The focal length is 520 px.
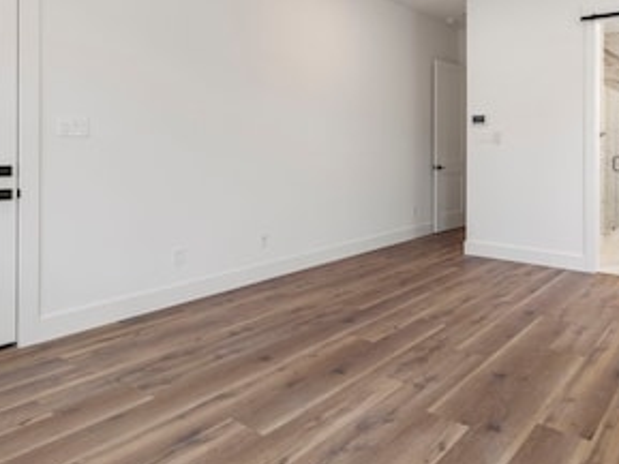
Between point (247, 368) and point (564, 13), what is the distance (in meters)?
4.22

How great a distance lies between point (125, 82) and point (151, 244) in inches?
46.7

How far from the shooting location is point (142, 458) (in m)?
2.29

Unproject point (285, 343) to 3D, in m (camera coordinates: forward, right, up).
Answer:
(3.38, -0.09, -0.67)

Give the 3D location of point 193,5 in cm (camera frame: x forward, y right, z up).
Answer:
(414, -85, 179)

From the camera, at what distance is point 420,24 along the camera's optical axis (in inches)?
248

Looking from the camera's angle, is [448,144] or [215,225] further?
[448,144]

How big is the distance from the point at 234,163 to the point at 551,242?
10.3 ft

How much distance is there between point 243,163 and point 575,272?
325 cm

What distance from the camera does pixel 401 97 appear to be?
20.2 feet

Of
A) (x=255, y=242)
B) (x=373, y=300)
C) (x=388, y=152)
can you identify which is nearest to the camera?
(x=373, y=300)

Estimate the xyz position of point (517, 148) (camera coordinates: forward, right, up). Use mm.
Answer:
(5024, 2195, 878)

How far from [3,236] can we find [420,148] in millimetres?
4543

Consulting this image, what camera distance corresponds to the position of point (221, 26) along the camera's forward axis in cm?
435

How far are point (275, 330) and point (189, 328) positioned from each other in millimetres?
586

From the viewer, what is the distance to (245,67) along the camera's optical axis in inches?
180

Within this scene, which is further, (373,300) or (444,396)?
(373,300)

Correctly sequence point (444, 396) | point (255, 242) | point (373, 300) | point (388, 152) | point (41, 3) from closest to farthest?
point (444, 396) < point (41, 3) < point (373, 300) < point (255, 242) < point (388, 152)

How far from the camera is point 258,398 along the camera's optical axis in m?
2.68

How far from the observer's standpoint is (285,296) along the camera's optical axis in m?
4.40

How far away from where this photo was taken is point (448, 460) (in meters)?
2.02

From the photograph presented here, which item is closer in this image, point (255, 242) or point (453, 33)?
point (255, 242)

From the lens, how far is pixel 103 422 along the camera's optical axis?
261 cm
